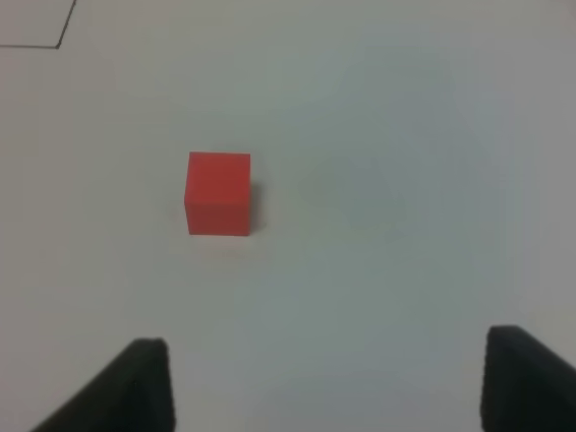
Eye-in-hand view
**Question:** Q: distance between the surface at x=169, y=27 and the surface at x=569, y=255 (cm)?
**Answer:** 37.2 cm.

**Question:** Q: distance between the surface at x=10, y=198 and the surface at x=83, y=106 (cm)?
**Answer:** 9.6 cm.

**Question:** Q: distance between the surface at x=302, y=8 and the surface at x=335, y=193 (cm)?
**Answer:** 22.1 cm.

